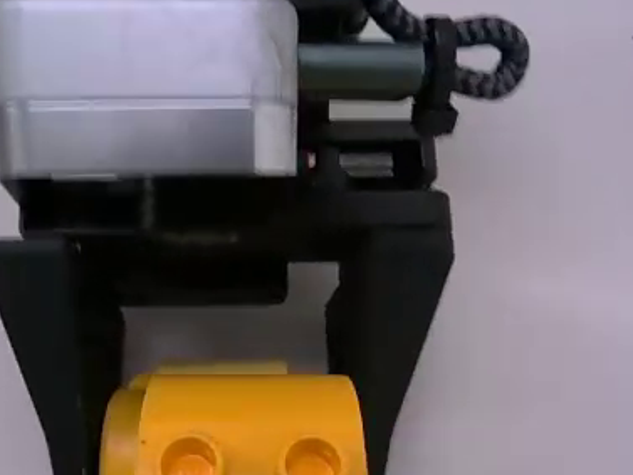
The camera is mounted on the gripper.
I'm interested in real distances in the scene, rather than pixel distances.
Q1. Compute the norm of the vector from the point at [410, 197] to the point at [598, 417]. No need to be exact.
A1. My estimate is 10 cm.

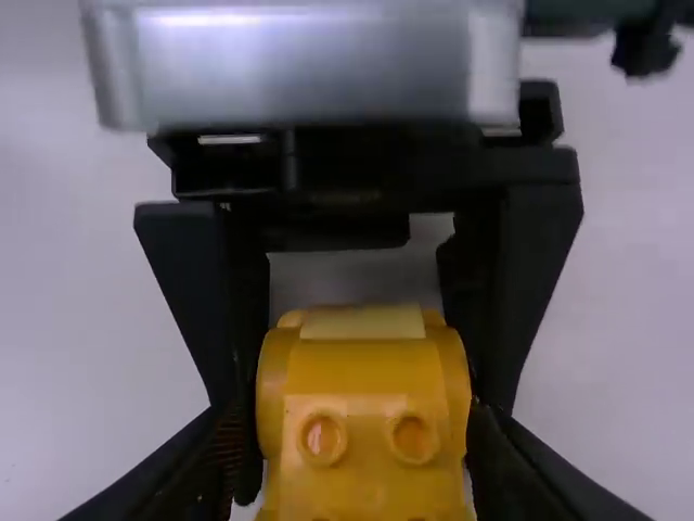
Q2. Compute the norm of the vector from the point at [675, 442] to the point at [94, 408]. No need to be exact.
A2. My estimate is 19 cm.

